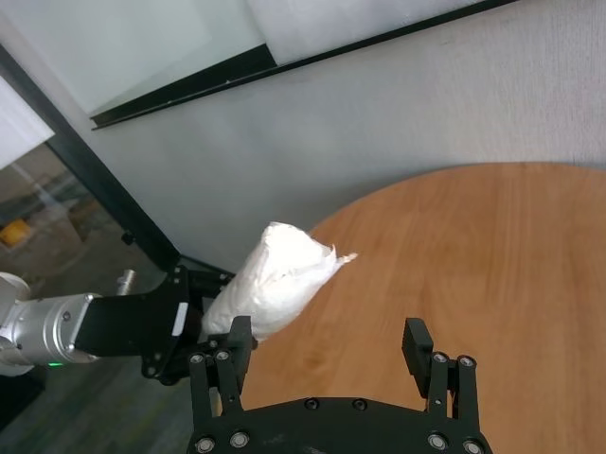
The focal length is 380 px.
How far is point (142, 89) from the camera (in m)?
1.156
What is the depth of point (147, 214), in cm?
232.5
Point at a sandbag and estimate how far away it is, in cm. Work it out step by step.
Position in the image: (270, 285)
Edges: (246, 261), (299, 313)
Size in the image = √((299 − 246)² + (313 − 261)²) = 74 px
Real size ≈ 4.6 cm
Depth = focal length × real size ÷ size in the image = 380 × 4.6 ÷ 74 = 23.6 cm
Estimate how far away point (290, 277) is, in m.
0.217
